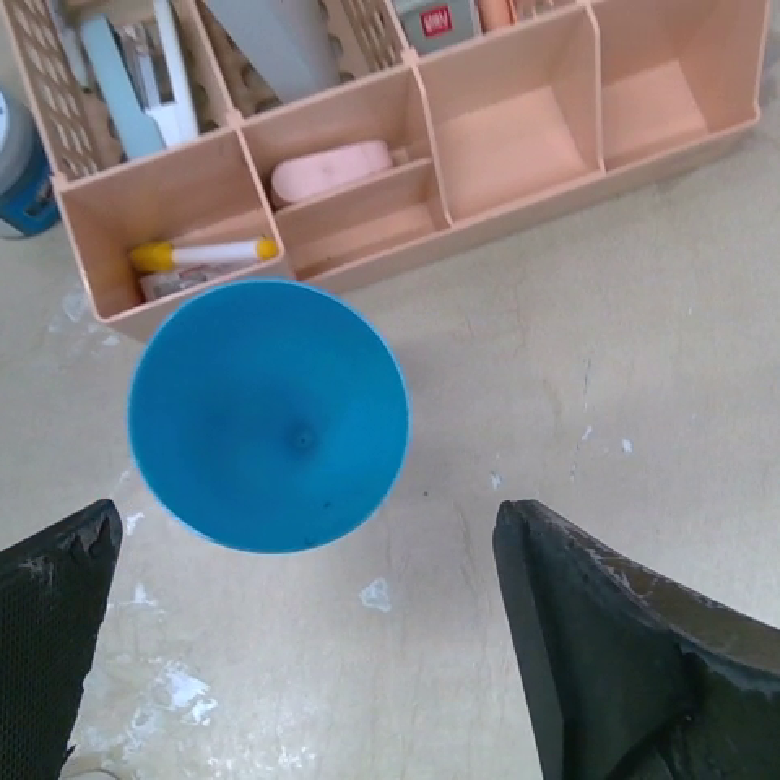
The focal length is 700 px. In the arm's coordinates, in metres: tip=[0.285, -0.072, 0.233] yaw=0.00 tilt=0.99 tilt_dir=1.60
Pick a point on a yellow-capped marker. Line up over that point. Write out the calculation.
Yellow-capped marker: at (153, 255)
Where the gripper would land: (340, 512)
Offset right in the picture ≈ -0.105 m
Offset up in the picture ≈ 0.128 m
Picture right, in the arm's axes = (cos(yaw), sin(yaw)) = (cos(0.00), sin(0.00)) = (1.000, 0.000)
Picture up, in the arm's axes = (-sin(yaw), cos(yaw)) = (0.000, 1.000)
Move = offset right * picture right + offset up * picture up = -0.105 * (1.000, 0.000) + 0.128 * (0.000, 1.000) = (-0.105, 0.128) m
Goal = tip + move = (0.285, -0.072) + (-0.105, 0.128) = (0.180, 0.056) m
Length of the move = sqrt((-0.105)^2 + 0.128^2) = 0.166 m
Lined up before moving (within 0.02 m)? 0.166 >= 0.02, so no
